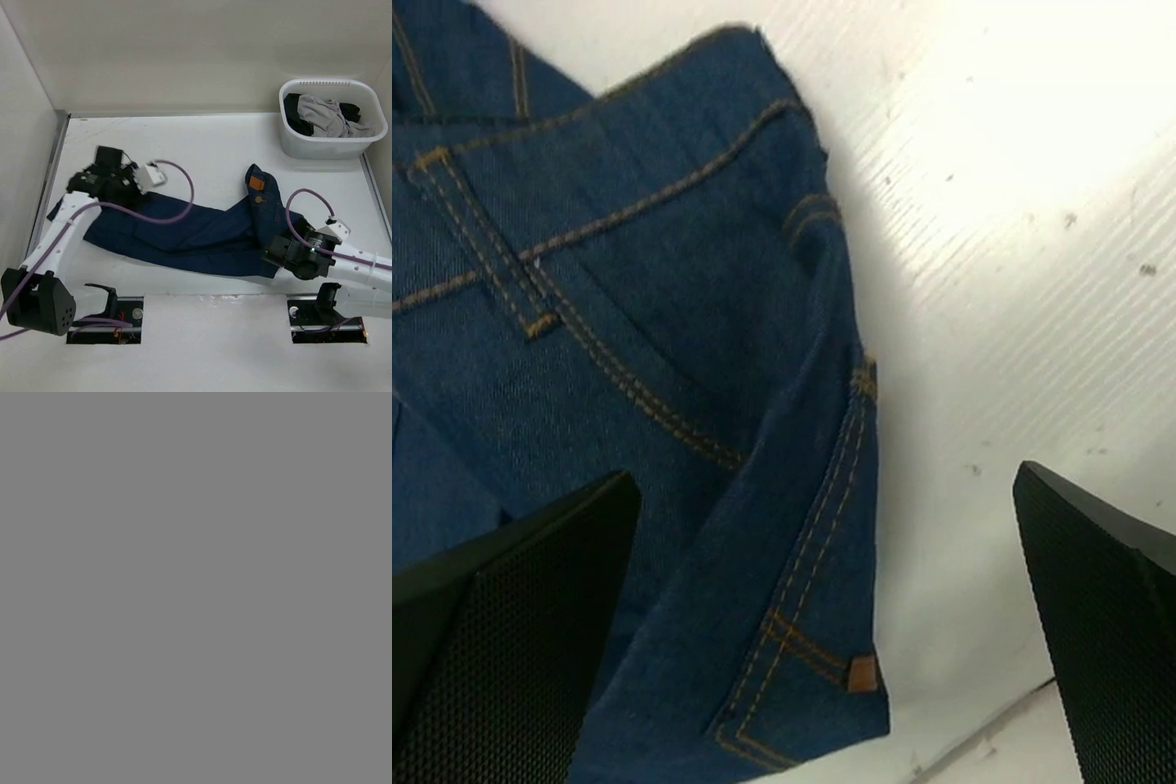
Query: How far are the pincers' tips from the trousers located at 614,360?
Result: About 0.087 m from the trousers located at 614,360.
